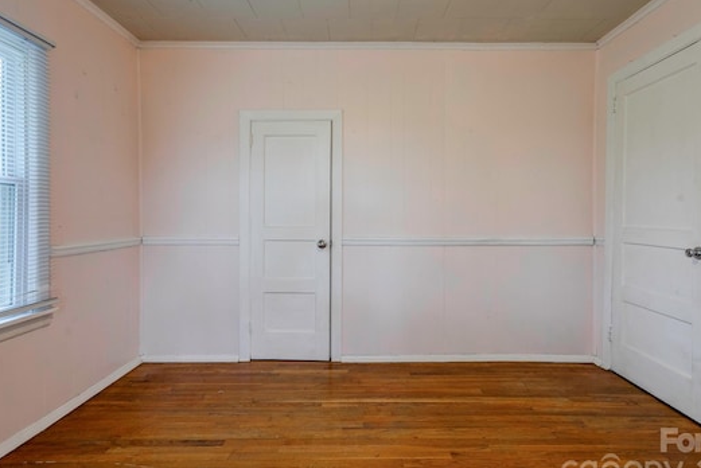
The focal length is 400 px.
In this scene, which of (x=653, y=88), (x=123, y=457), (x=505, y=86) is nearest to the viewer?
(x=123, y=457)

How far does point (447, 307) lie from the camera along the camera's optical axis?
3.11m

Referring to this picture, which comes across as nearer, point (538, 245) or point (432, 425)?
point (432, 425)

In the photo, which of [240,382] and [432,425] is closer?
[432,425]

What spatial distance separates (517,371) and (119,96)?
137 inches

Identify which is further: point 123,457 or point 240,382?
point 240,382

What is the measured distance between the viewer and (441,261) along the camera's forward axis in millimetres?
3091

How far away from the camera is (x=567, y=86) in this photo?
9.72 feet

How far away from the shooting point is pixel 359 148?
10.0 feet

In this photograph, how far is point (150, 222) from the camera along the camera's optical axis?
3162 millimetres

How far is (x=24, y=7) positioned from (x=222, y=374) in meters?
2.46

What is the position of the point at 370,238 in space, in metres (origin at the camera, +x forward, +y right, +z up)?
(3.09, 0.16, -0.03)

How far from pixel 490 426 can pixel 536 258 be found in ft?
4.64

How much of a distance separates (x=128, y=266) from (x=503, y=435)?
108 inches

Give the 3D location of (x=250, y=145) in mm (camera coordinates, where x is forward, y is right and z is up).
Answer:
(3083, -761, 684)

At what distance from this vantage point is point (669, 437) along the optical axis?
2.04 m

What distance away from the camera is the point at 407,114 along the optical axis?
9.94 ft

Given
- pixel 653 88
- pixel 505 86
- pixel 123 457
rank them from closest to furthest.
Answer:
pixel 123 457, pixel 653 88, pixel 505 86

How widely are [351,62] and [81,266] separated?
2.31 meters

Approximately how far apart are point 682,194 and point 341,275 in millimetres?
2252

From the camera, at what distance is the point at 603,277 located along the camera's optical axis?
293 centimetres

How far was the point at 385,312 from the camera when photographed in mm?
3128

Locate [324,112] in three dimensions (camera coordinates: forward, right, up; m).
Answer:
(3.04, -0.19, 0.94)
